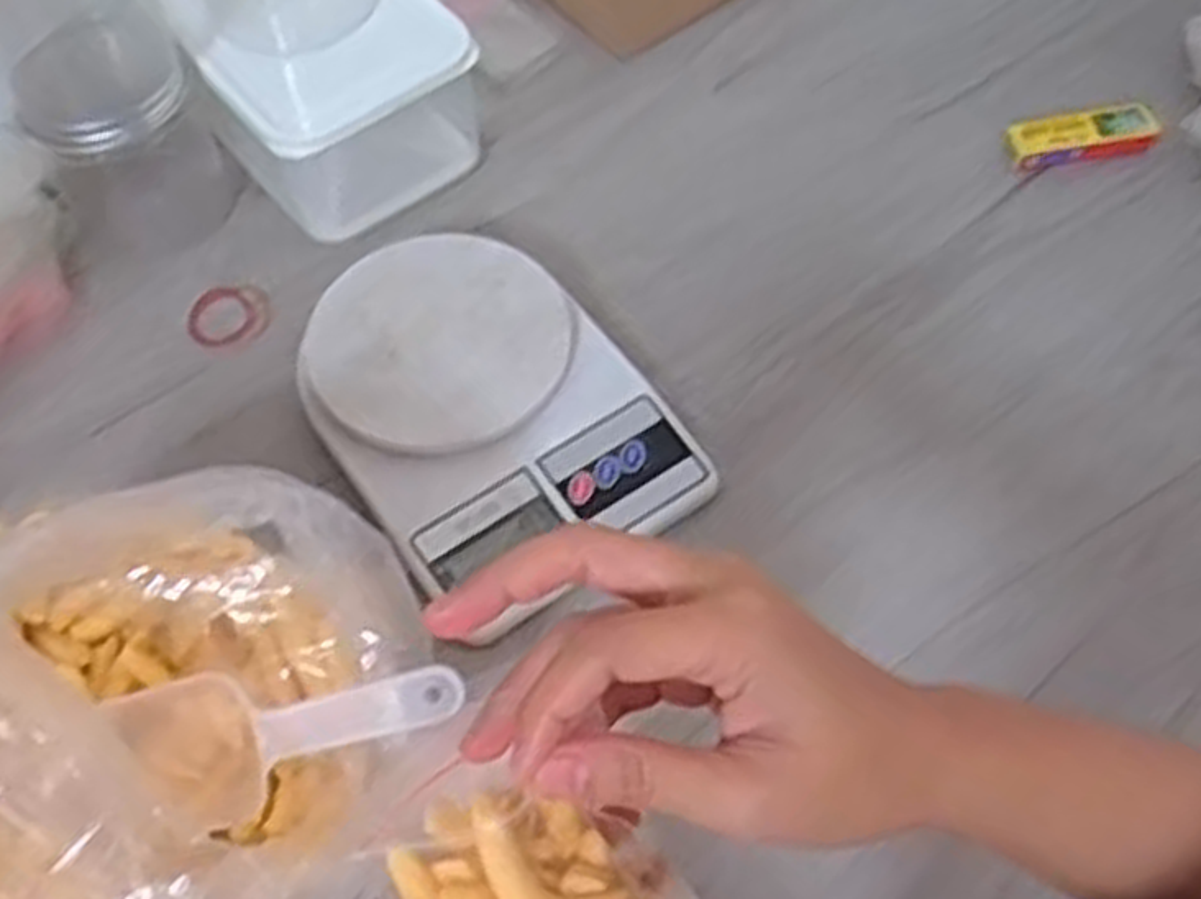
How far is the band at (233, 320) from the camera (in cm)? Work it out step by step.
Edges: (186, 317), (270, 317)
Actual size ≈ 4.7 cm
Size in the image = 270 - 186 = 84 px
Focal length ≈ 1260 px
Distance from the camera = focal length · actual size / size in the image = 1260 · 4.7 / 84 = 70.5 cm
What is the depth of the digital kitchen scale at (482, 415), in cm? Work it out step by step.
Edges: (430, 234), (635, 534)
Actual size ≈ 18.6 cm
Size in the image = √((635 - 430)² + (534 - 234)²) = 363 px
Distance from the camera = focal length · actual size / size in the image = 1260 · 18.6 / 363 = 64.6 cm
